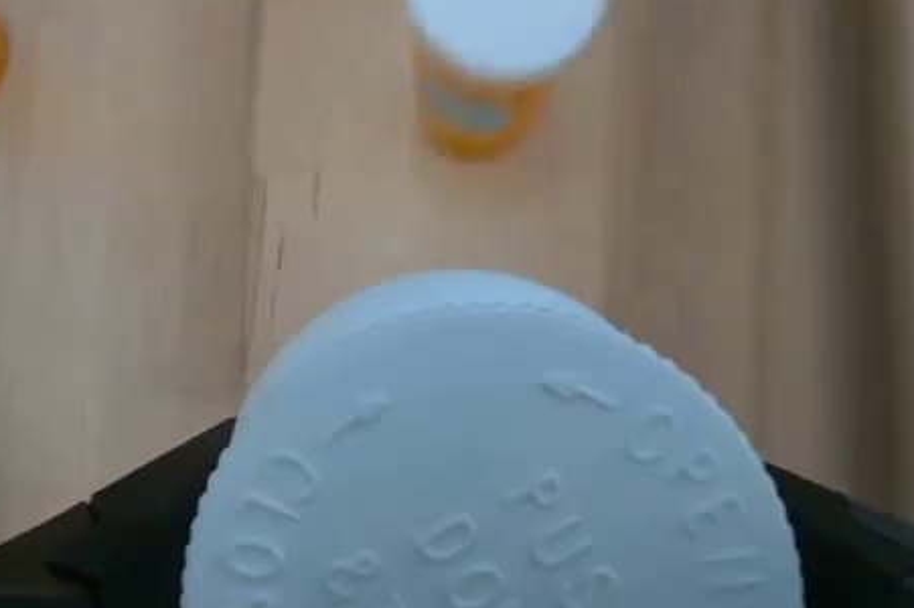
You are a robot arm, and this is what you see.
**Question:** How big is the gap between the gripper tips and the white cap near (x=489, y=491)? I need it in metres.
**Answer:** 0.049 m.

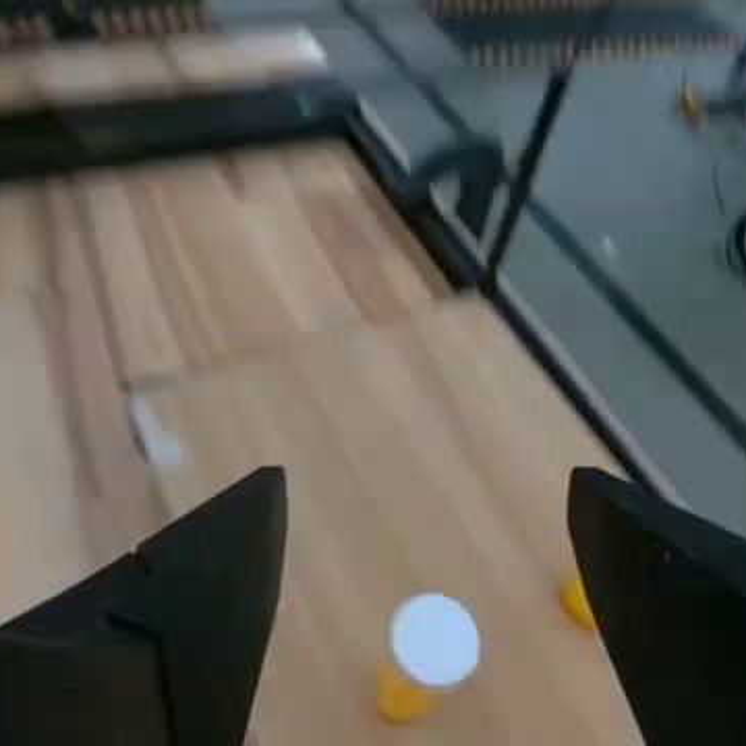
**Question:** How big is the gap between the gripper tips and the orange white-capped bottle near (x=434, y=647)? I need it in metres.
**Answer:** 0.105 m.

